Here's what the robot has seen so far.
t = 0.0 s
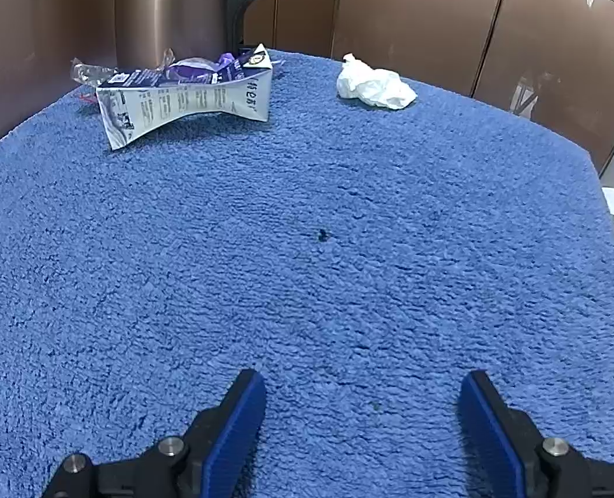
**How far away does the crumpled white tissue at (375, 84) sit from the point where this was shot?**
11.1 inches

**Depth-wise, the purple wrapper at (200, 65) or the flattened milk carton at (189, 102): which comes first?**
the flattened milk carton

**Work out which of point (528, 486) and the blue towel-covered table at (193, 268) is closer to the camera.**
point (528, 486)

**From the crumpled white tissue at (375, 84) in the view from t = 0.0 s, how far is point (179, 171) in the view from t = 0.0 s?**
7.0 inches

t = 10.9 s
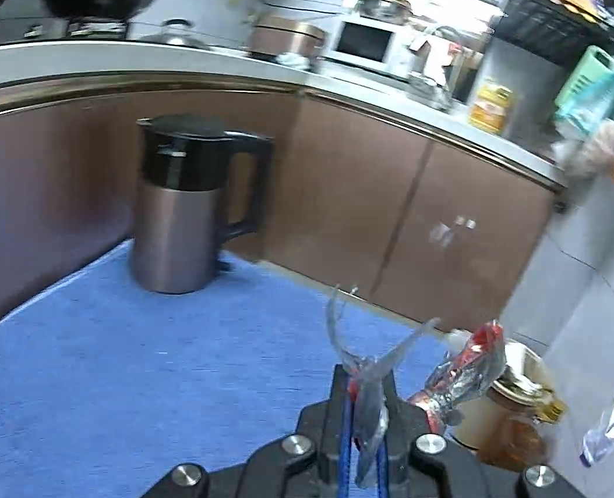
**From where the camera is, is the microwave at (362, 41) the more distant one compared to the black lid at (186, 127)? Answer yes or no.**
yes

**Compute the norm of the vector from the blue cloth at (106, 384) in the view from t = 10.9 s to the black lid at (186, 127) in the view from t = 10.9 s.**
13.3 inches

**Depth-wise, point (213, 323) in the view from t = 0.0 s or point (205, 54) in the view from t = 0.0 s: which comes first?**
point (213, 323) in the view from t = 0.0 s

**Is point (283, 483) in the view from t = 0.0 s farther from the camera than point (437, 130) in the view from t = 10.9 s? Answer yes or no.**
no

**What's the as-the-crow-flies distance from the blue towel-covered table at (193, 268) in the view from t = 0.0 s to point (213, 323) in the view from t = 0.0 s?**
1.3 inches

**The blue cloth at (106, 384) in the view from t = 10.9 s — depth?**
13.4 inches

